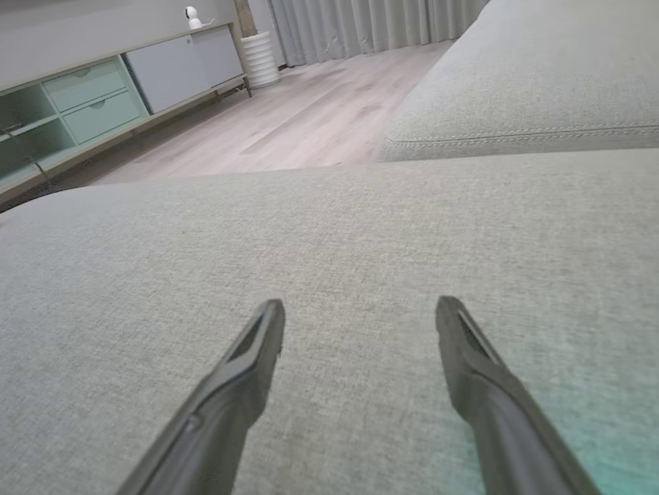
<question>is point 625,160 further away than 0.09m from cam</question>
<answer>yes</answer>
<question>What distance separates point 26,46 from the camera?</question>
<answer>Roughly 2.00m from the viewpoint.</answer>
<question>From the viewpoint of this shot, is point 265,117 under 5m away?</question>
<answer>yes</answer>
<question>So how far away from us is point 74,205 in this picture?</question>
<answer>About 0.37m.</answer>
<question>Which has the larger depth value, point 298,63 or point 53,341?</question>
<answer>It would be point 298,63.</answer>
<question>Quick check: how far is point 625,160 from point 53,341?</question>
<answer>Looks like 0.29m.</answer>
